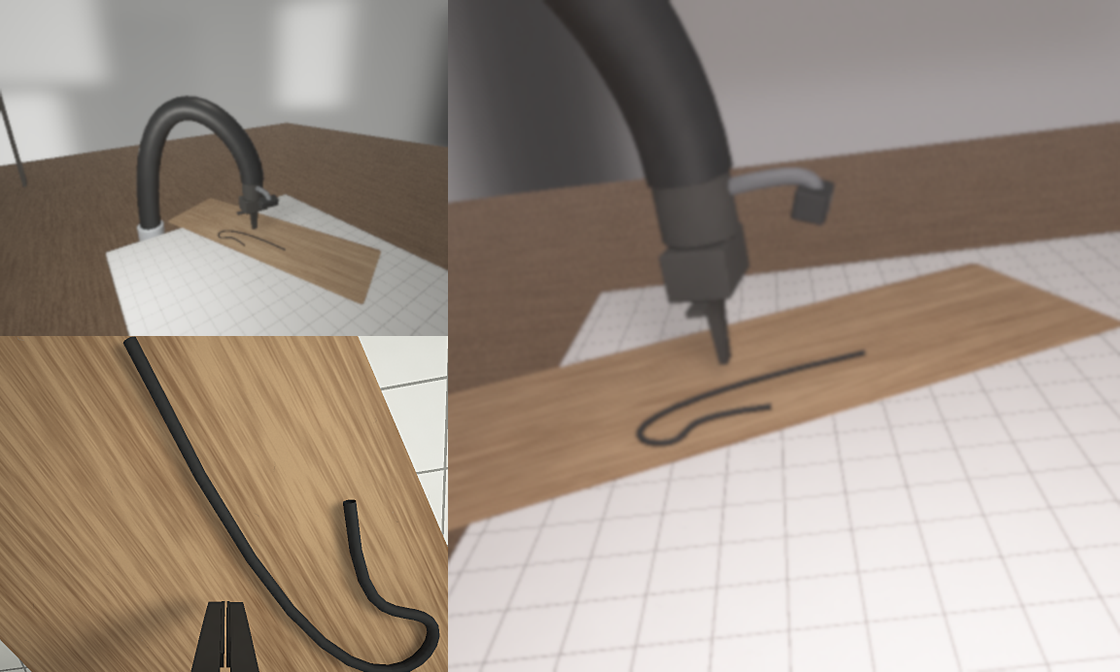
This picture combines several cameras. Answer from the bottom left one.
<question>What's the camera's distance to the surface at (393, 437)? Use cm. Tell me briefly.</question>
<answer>14.0 cm or so.</answer>
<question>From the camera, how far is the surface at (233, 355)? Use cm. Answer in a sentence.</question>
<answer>It's about 13.3 cm away.</answer>
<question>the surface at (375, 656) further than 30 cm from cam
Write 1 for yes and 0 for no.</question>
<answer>0</answer>
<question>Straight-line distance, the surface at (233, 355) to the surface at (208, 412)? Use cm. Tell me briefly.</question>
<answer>~2.6 cm</answer>
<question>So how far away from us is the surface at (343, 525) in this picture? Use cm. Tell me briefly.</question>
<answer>About 15.3 cm from the camera.</answer>
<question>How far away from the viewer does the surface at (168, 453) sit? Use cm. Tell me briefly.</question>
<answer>14.6 cm from the camera.</answer>
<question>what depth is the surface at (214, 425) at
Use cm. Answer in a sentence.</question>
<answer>That's 14.2 cm.</answer>
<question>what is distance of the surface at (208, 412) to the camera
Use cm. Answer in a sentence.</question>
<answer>It's about 14.0 cm away.</answer>
